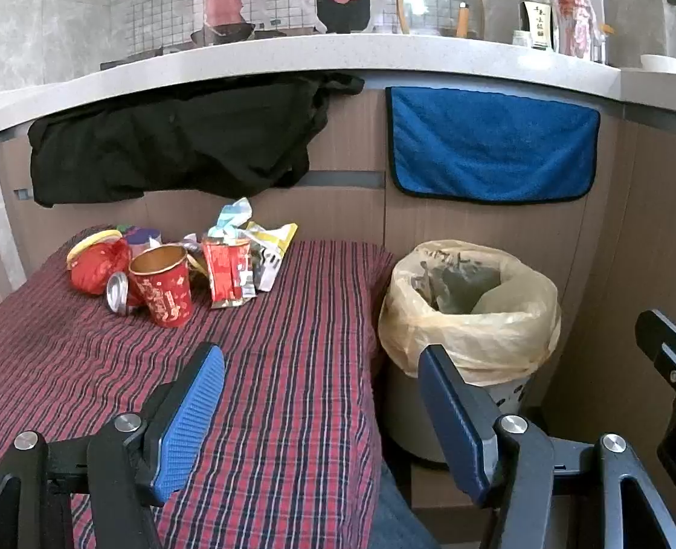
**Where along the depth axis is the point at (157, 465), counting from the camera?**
Approx. 6.4 centimetres.

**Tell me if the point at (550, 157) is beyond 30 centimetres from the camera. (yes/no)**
Yes.

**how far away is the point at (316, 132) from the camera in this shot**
Approx. 50.9 centimetres.

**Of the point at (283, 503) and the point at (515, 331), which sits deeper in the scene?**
The point at (515, 331).

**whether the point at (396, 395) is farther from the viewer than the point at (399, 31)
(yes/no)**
No.

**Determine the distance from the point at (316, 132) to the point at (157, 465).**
Approx. 50.8 centimetres.

